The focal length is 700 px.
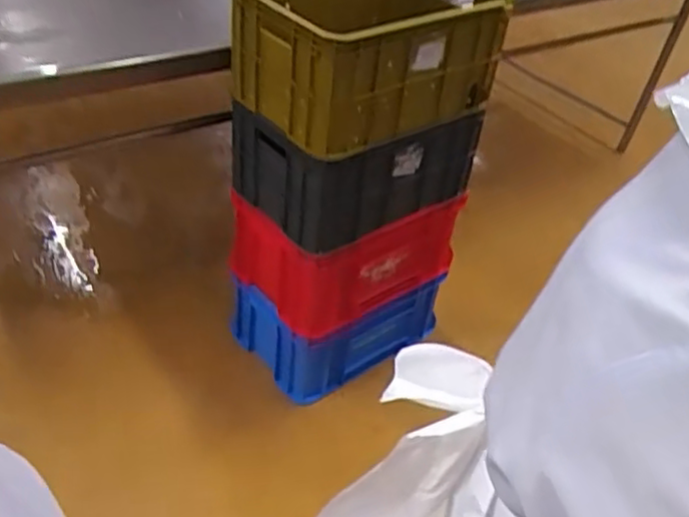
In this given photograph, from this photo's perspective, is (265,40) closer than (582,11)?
Yes

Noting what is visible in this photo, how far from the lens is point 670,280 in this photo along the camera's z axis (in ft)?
1.315

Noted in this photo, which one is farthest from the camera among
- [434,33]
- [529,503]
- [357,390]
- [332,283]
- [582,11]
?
[582,11]

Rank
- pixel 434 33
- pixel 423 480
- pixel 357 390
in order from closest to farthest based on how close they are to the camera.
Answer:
pixel 423 480, pixel 434 33, pixel 357 390

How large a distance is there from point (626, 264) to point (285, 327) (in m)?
1.454

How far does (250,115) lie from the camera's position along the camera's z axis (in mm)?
1603

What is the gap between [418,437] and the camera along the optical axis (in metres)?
0.757

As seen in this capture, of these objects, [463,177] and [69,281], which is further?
[69,281]

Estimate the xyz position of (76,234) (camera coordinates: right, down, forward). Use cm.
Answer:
(-95.4, -8.4, 248.7)

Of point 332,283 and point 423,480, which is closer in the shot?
point 423,480

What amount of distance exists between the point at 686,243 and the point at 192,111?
5.327 ft

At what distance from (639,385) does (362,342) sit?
5.058 ft

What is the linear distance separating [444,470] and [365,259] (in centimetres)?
93.9

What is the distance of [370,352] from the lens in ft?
6.420

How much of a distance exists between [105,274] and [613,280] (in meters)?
2.540

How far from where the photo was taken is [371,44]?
1302 millimetres

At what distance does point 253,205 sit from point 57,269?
3.354 feet

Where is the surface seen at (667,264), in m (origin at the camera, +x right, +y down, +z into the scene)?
(0.189, 0.003, 0.410)

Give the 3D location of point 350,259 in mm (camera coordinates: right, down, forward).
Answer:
(13, 1, 1639)

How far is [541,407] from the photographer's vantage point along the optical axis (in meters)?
0.461

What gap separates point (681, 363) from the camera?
0.373 metres

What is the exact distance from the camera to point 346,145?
1.403 m

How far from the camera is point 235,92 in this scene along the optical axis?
5.186 feet
